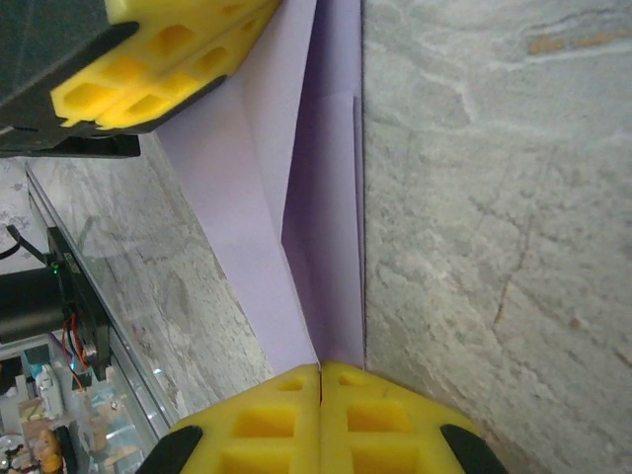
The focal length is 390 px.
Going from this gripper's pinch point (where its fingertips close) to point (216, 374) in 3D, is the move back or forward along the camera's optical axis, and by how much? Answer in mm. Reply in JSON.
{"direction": "forward", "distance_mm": 70}

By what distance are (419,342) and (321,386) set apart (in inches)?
0.89

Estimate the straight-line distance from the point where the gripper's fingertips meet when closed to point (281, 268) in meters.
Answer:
0.030

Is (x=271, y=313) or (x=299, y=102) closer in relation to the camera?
(x=299, y=102)

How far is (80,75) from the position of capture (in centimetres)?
7.7

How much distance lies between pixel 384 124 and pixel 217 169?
5.2 cm

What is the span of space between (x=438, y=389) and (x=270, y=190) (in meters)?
0.059

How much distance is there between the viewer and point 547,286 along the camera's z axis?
61 millimetres

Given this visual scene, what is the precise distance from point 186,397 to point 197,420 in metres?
0.147

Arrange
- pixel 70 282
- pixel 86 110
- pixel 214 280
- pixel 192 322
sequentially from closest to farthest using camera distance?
pixel 86 110
pixel 214 280
pixel 192 322
pixel 70 282

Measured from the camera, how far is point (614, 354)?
56mm

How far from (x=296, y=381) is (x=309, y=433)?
20 millimetres

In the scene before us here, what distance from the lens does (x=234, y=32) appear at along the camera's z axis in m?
0.089

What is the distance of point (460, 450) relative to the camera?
0.185 ft

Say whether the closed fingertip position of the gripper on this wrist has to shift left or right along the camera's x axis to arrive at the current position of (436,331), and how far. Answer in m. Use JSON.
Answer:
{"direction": "right", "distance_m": 0.023}

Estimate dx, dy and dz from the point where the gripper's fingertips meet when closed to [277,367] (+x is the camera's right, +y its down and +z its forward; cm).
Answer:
(-1.2, 0.2, 1.8)

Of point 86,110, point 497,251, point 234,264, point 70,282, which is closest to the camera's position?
point 497,251

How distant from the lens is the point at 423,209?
0.076 metres

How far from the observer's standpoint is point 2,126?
3.23 inches

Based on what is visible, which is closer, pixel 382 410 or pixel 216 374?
pixel 382 410

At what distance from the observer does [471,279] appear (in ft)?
0.231

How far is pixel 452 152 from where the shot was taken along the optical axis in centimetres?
6.9

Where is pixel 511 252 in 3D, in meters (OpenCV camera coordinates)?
(0.032, 0.002, 0.064)

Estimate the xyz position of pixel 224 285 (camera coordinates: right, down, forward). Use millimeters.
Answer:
(-35, 18, 145)

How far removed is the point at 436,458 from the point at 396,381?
1.29 inches

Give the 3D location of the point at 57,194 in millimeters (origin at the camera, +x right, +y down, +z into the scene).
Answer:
(-272, -46, 400)

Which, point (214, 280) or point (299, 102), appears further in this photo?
point (214, 280)
